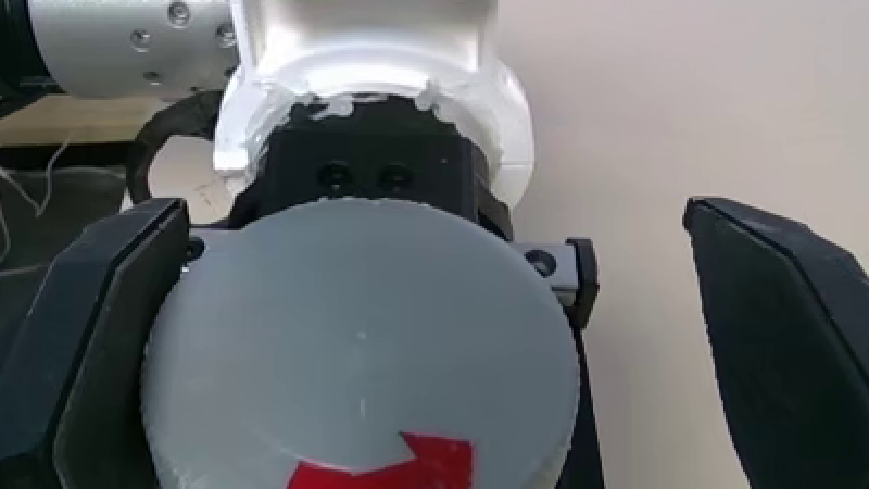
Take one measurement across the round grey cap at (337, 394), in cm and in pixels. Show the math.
Physical span: about 5.0 cm
Edge pixels: (143, 404), (579, 382)
Span in the image = sqrt((579 - 143)^2 + (404 - 382)^2) = 437 px
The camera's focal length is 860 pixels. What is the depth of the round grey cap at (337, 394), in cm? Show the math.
Depth = focal length * physical span / span in the image = 860 * 5.0 / 437 = 9.8 cm
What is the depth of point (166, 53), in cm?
21.8
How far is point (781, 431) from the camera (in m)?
0.10
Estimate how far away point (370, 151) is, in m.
0.16
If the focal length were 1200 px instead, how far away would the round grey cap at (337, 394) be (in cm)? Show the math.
Depth = focal length * physical span / span in the image = 1200 * 5.0 / 437 = 13.7 cm
